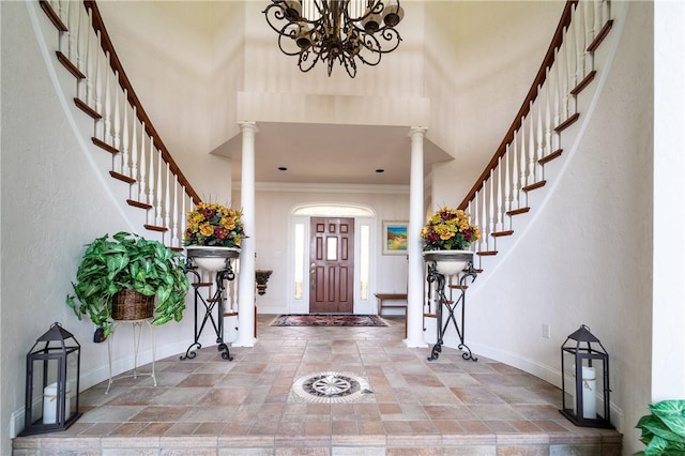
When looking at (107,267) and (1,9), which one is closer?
(1,9)

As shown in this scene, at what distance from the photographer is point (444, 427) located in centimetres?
202

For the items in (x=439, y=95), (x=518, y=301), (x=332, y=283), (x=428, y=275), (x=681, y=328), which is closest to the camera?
(x=681, y=328)

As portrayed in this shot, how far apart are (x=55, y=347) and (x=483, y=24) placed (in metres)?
5.41

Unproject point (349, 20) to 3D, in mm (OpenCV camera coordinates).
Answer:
(47, -1412, 2449)

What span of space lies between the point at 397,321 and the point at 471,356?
258 centimetres

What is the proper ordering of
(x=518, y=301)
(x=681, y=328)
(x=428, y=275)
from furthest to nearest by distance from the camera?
(x=428, y=275) → (x=518, y=301) → (x=681, y=328)

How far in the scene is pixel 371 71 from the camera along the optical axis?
4047 mm

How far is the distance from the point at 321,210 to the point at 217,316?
11.9ft

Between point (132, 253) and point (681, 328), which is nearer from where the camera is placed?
point (681, 328)

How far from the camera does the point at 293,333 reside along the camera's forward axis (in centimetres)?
477

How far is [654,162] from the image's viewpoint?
1.74 meters

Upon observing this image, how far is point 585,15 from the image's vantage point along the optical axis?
8.32 ft

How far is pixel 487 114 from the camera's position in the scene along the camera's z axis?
14.9 feet

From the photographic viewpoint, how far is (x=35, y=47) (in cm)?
211

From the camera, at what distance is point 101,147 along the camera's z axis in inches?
107

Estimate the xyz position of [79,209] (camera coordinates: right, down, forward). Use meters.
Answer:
(-1.83, -0.13, 2.50)

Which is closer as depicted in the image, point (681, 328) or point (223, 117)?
point (681, 328)

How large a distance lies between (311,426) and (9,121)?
2.30m

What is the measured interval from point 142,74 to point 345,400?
3938 millimetres

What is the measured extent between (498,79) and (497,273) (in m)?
2.52

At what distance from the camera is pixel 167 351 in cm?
350

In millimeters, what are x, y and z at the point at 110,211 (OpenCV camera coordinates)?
(-1819, -130, 2820)
